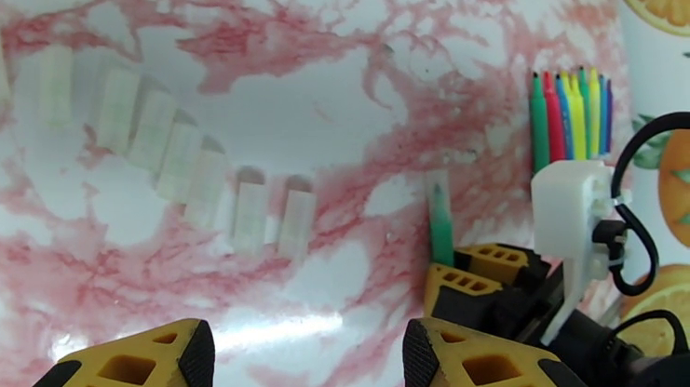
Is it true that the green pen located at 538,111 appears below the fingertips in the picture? No
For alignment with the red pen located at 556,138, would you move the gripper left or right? Right
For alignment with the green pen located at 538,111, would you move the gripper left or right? Right
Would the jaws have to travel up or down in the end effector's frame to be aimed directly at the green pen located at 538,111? Down
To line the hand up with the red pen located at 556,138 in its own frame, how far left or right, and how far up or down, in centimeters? Right 24.3 cm, then down 6.3 cm
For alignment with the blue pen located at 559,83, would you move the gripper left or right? Right
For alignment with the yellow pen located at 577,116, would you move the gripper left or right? Right
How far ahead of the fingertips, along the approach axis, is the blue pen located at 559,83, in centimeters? 27.6 cm
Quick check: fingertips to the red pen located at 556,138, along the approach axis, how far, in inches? 9.4 in
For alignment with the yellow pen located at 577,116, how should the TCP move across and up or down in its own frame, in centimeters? Right 29.4 cm, then down 5.2 cm
